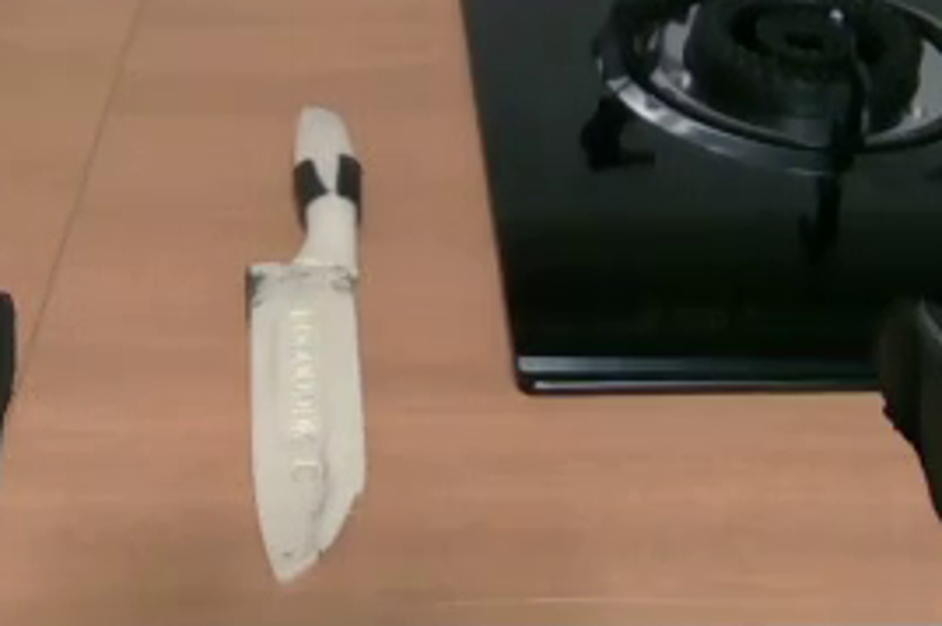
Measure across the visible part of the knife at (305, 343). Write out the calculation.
Real span ≈ 4.2 cm
Endpoints: (251, 345), (359, 342)
Span in the image = √((359 − 251)² + (345 − 342)²) = 108 px
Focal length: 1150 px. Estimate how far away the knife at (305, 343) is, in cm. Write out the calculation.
Distance from the camera = focal length × real span ÷ span in the image = 1150 × 4.2 ÷ 108 = 44.7 cm
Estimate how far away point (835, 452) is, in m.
0.43
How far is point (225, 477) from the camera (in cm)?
41.3
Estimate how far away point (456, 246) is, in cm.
50.4
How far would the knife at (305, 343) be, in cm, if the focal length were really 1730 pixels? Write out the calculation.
Distance from the camera = focal length × real span ÷ span in the image = 1730 × 4.2 ÷ 108 = 67.3 cm
